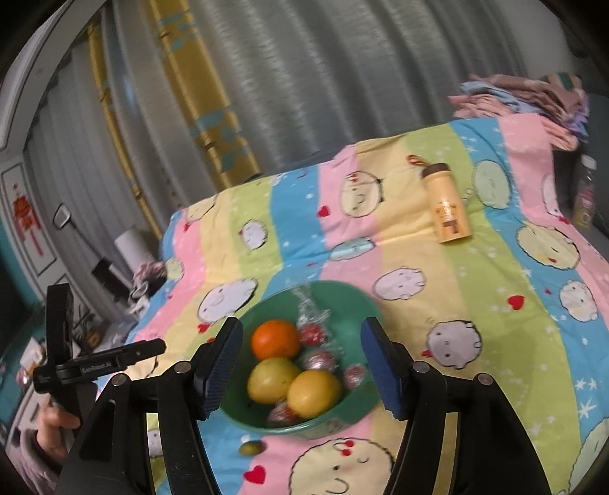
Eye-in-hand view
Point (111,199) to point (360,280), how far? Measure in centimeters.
Roughly 153 centimetres.
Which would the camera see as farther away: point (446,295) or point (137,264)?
Point (137,264) is further.
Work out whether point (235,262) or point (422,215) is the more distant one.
I think point (235,262).
